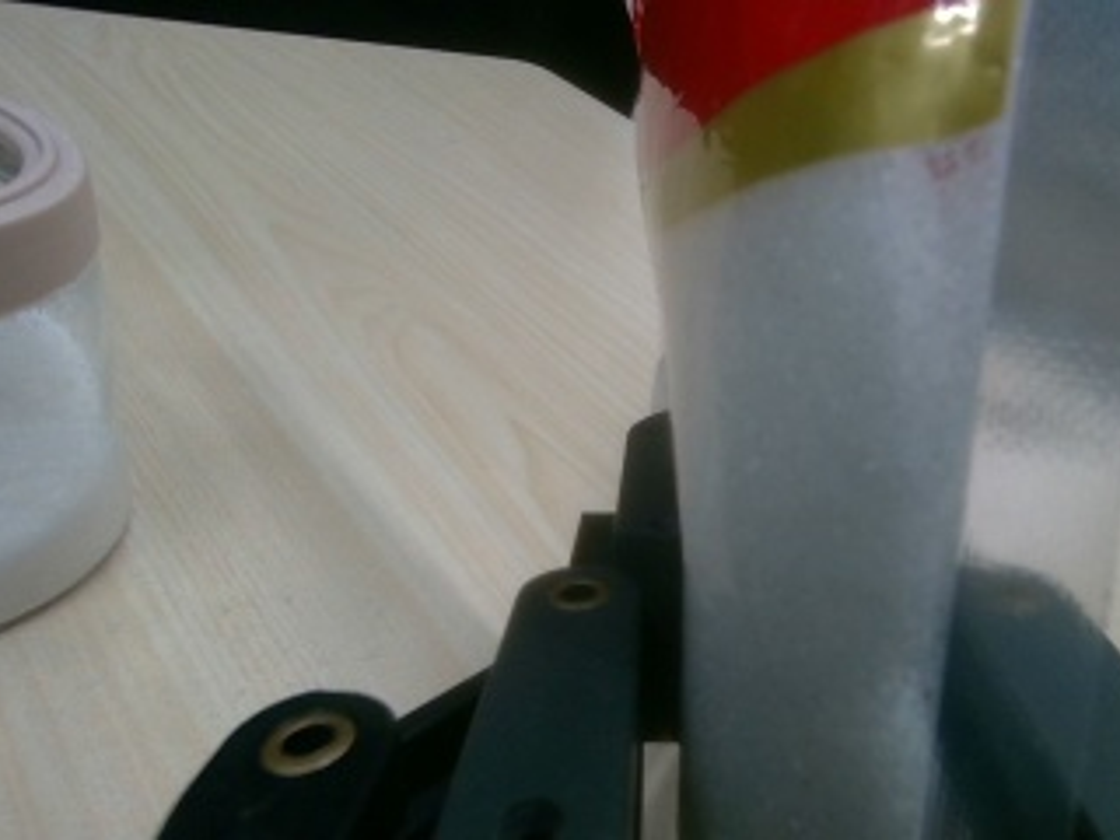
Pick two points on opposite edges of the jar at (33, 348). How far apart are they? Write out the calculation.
True size: about 10.3 cm
Edges: (33, 113), (33, 610)
Apparent size = 610 - 113 = 497 px
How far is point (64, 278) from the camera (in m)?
0.136
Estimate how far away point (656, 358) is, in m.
0.333
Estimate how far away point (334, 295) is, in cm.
30.0
